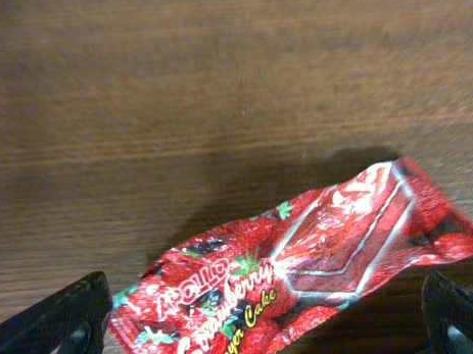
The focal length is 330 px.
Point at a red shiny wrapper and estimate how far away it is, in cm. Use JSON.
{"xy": [241, 288], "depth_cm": 12.6}
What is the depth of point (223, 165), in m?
0.14
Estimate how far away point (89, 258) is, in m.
0.14
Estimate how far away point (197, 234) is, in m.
0.14
